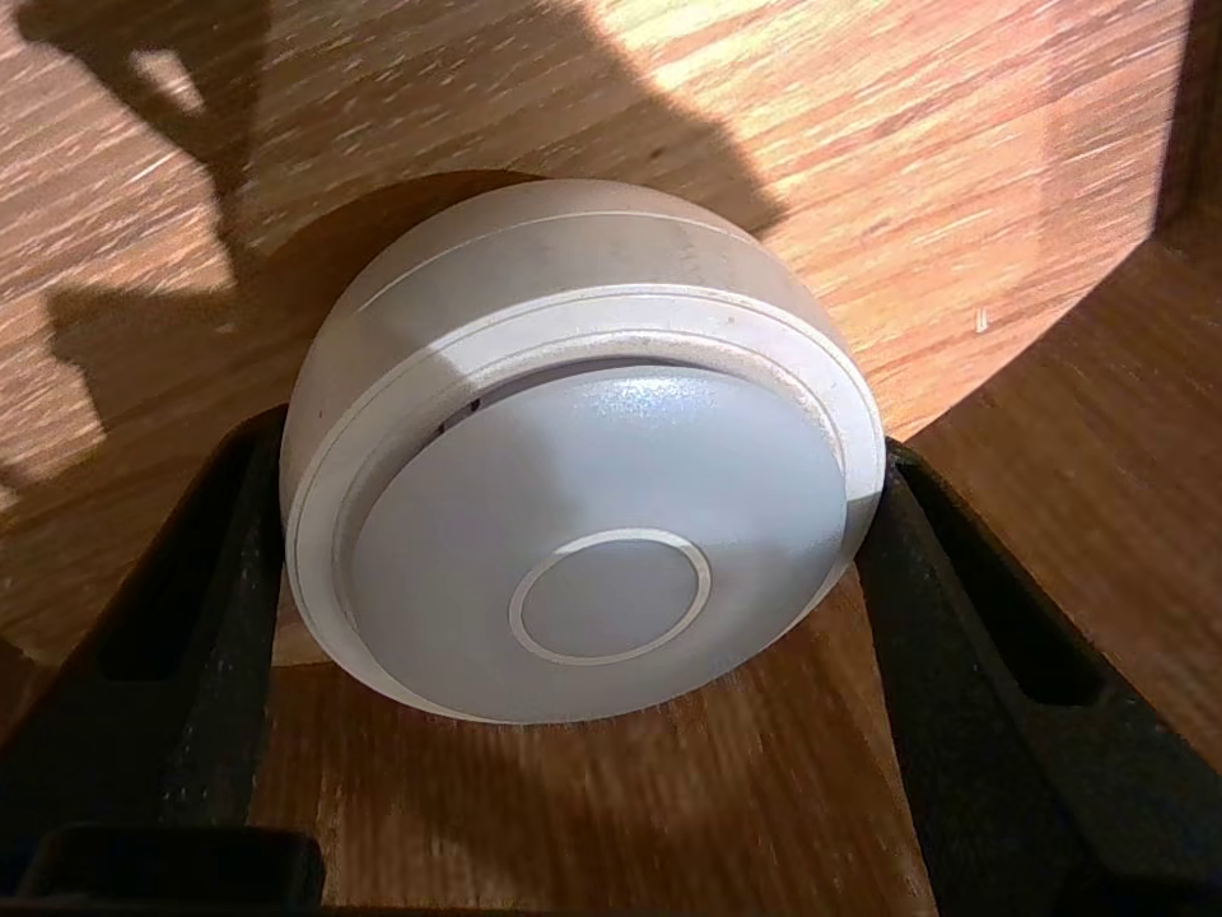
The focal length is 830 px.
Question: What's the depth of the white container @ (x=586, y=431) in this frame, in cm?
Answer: Approx. 8.8 centimetres.

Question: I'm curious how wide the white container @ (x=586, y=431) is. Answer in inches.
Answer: Approx. 2.9 inches.

